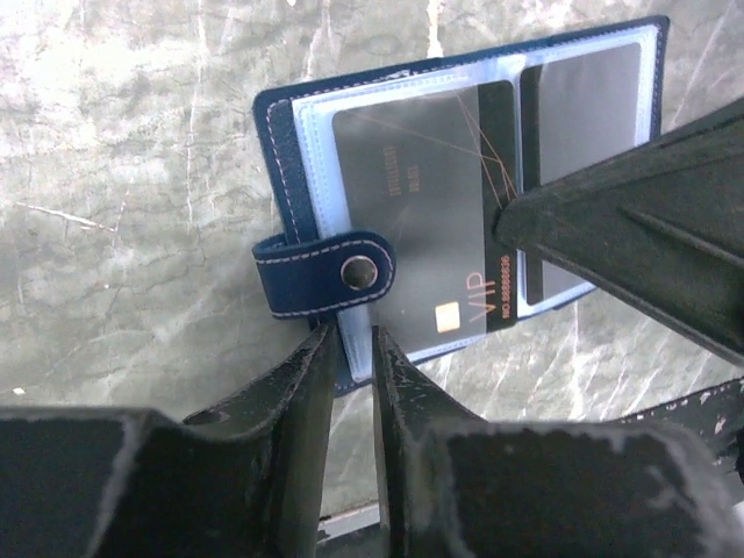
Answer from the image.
Relative to the gripper, is the grey credit card at pixel (419, 209) on the left?
A) Yes B) No
B

Tell the distance of the fingers tips to the card holder at pixel (279, 151).
A) 6.5 cm B) 2.3 cm C) 3.2 cm D) 4.6 cm
A

Robot, how far forward along the approach axis is the grey credit card at pixel (419, 209) from your fingertips?
A) 1.3 cm B) 0.3 cm C) 0.6 cm D) 2.7 cm
D

